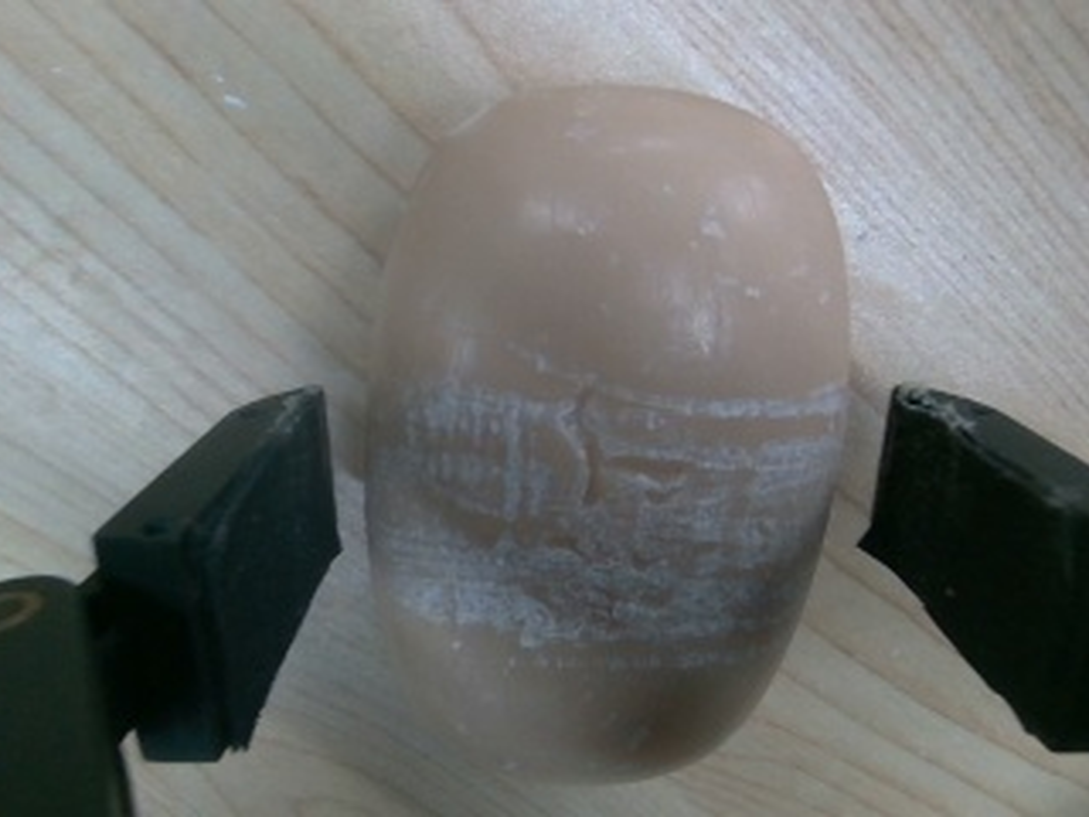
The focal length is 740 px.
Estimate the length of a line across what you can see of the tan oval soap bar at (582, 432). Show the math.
True size ≈ 5.3 cm
Edge pixels: (367, 418), (839, 450)
Size in the image = sqrt((839 - 367)^2 + (450 - 418)^2) = 473 px
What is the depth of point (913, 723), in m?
0.124
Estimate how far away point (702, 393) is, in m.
0.074
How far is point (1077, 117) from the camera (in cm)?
9.7
